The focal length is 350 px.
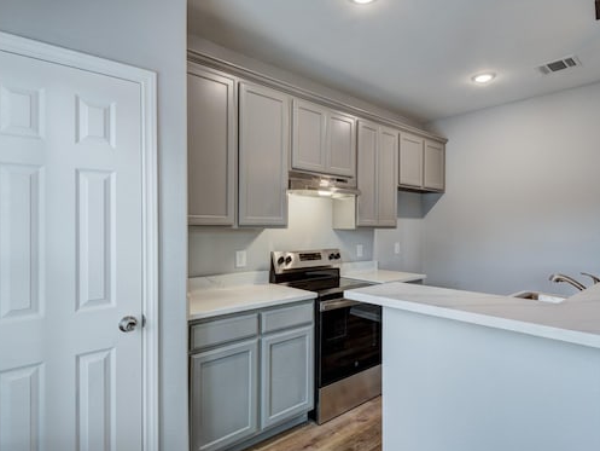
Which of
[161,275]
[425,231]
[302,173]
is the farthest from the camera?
[425,231]

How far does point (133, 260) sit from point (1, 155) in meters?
0.60

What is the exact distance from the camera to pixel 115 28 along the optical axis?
1.63 metres

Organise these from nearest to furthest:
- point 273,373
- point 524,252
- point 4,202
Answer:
point 4,202, point 273,373, point 524,252

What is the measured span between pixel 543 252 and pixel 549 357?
2705 millimetres

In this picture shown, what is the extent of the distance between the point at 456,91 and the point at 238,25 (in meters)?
2.03

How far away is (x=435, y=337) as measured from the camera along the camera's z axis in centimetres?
125

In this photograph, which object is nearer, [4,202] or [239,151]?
[4,202]

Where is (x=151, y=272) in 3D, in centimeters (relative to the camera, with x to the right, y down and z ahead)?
(-68, 22, 171)

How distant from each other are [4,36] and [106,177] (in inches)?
22.8

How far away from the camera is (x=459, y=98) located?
3.34m

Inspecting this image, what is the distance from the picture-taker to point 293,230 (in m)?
3.04

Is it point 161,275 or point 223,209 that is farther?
point 223,209

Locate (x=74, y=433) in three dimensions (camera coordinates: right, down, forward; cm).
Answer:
(-93, 86, 155)

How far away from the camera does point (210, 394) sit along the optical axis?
1.99m

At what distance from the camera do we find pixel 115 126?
163cm

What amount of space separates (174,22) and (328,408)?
2.50 metres

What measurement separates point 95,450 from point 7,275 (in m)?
0.83

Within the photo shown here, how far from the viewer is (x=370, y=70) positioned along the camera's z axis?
2838 mm

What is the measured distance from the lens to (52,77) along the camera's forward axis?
1499mm

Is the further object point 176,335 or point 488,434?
point 176,335

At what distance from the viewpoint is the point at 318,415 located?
2426mm

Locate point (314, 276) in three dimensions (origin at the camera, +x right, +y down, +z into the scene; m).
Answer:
(0.14, 0.44, 3.07)
